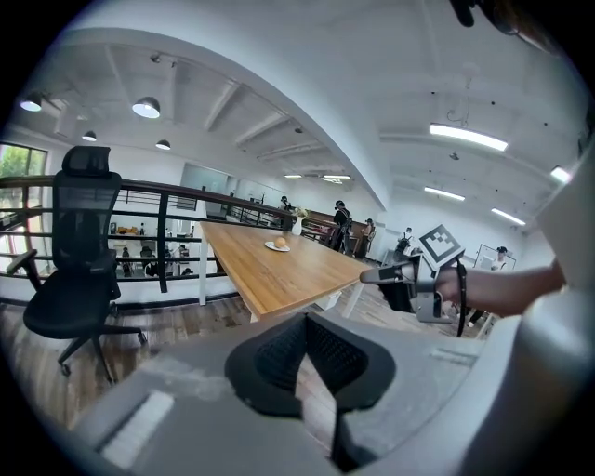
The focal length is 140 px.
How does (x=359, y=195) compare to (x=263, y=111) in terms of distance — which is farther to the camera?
(x=359, y=195)

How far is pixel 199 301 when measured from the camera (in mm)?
1060

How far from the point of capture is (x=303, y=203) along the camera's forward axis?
6.446 meters

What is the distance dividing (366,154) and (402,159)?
1638mm

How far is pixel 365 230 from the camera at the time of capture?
4.940 m

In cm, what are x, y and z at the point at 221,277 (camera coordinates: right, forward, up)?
(-84.3, 138.2, -40.9)

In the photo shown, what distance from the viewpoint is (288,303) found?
1.187ft

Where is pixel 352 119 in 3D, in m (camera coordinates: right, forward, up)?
(0.928, 1.917, 2.106)

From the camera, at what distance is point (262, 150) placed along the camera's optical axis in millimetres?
5483

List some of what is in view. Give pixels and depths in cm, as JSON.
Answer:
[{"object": "food", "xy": [280, 244], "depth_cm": 80.9}]

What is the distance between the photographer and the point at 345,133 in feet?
6.166

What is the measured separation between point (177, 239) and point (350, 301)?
1536mm

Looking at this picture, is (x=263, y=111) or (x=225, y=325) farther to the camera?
(x=263, y=111)

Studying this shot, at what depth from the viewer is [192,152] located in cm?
425.9

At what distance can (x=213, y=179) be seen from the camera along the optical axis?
219.94 inches

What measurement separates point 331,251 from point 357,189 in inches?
198.40

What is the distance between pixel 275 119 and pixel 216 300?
4.606 metres

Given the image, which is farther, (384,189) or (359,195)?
(359,195)
